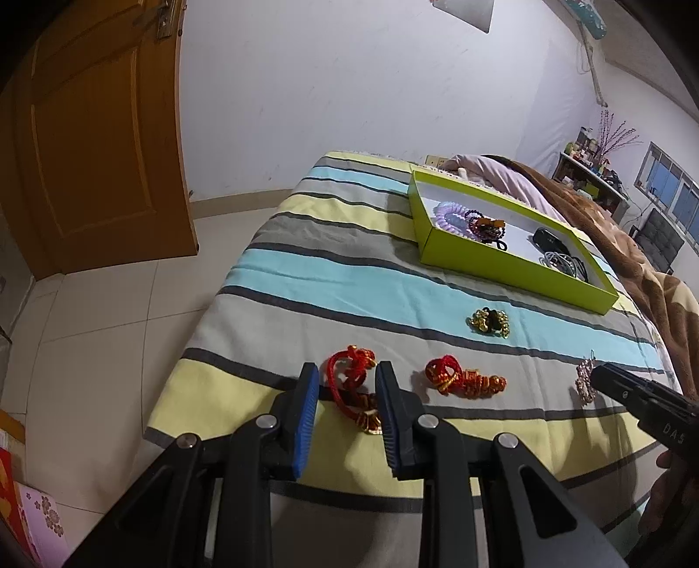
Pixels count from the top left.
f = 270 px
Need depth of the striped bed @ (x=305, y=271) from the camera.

Approximately 184 mm

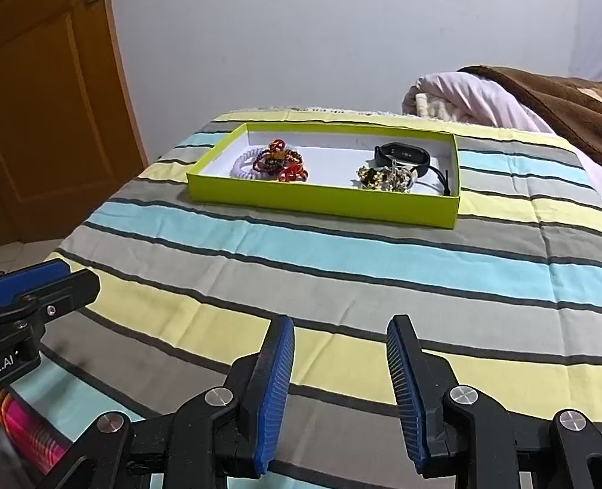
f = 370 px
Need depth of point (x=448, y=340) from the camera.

Approximately 224 mm

